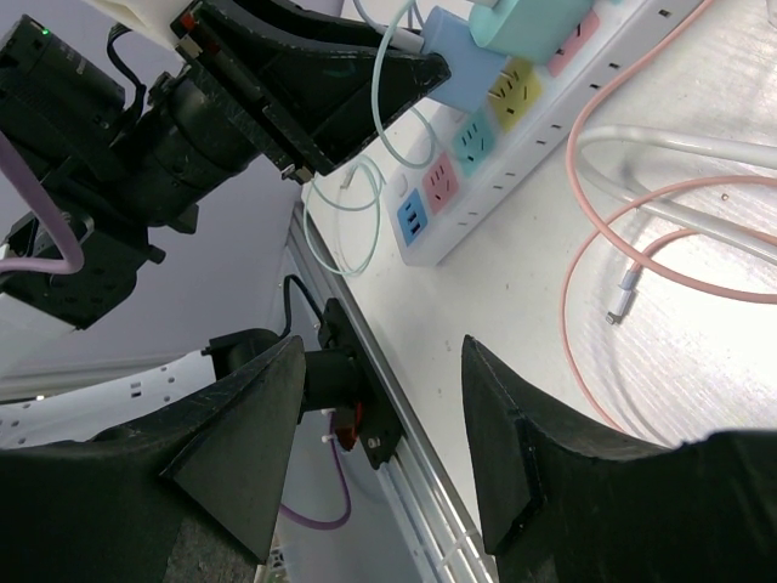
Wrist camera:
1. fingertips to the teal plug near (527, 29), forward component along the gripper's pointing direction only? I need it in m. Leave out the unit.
0.161
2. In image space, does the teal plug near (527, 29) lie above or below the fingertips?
above
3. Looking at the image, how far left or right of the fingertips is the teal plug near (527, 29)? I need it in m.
0.066 to the right
